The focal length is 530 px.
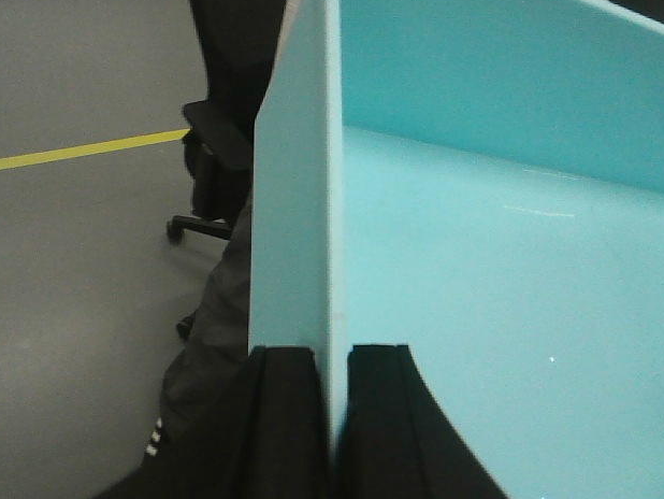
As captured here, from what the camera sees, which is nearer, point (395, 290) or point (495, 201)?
point (395, 290)

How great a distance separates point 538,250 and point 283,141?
0.494ft

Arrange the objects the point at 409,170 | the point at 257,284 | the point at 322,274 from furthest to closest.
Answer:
the point at 409,170 > the point at 257,284 > the point at 322,274

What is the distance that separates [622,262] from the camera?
275 millimetres

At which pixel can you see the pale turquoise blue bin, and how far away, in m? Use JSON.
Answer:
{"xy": [505, 262], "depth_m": 0.238}

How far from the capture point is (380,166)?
217mm

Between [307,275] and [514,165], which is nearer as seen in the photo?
[307,275]

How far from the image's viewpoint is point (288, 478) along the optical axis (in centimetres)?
7.3

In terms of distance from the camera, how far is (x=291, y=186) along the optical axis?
137 millimetres

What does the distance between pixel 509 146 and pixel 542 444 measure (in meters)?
0.13

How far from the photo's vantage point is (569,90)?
0.19m

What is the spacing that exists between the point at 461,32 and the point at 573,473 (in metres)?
0.17

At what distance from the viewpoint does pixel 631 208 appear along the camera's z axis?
11.39 inches

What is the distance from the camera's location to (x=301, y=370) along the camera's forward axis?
96 mm

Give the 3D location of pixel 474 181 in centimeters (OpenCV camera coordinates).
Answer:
(6.4, -3.1, 24.3)

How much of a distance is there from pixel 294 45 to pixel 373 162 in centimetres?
7.6

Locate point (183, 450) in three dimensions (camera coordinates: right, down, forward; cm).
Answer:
(-2.0, 2.7, 7.4)

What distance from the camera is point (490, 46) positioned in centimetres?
16.5
